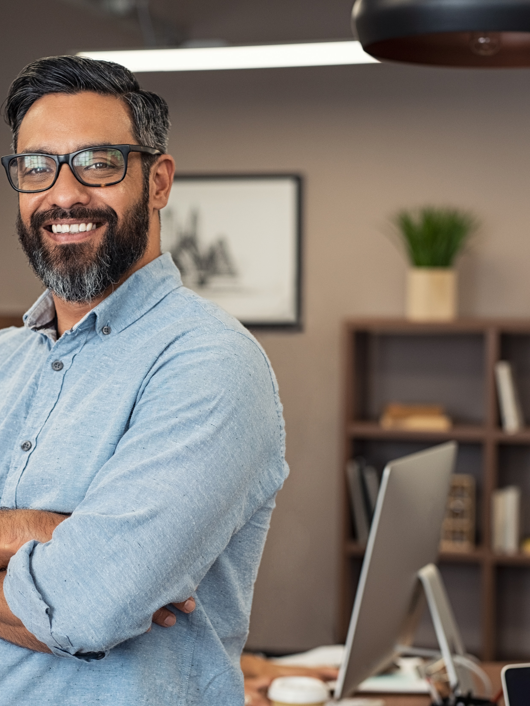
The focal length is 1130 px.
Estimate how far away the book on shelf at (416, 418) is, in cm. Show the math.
Edge pixels: (380, 416), (451, 419)
Actual size: about 32.7 cm
Apparent size = sqrt((451 - 380)^2 + (419 - 416)^2) = 71 px
Distance from the camera = focal length * actual size / apparent size = 1130 * 32.7 / 71 = 520.4 cm
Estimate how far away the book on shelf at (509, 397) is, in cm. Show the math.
Edge pixels: (503, 360), (513, 433)
Actual size: about 33.7 cm
Apparent size = sqrt((513 - 503)^2 + (433 - 360)^2) = 74 px
Distance from the camera = focal length * actual size / apparent size = 1130 * 33.7 / 74 = 514.6 cm
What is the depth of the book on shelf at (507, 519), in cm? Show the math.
Edge pixels: (506, 486), (505, 554)
Actual size: about 30.8 cm
Apparent size = sqrt((506 - 505)^2 + (554 - 486)^2) = 68 px
Distance from the camera = focal length * actual size / apparent size = 1130 * 30.8 / 68 = 511.8 cm
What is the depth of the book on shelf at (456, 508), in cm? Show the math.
Edge pixels: (460, 473), (457, 551)
Actual size: about 36.1 cm
Apparent size = sqrt((460 - 457)^2 + (551 - 473)^2) = 78 px
Distance from the camera = focal length * actual size / apparent size = 1130 * 36.1 / 78 = 523.0 cm
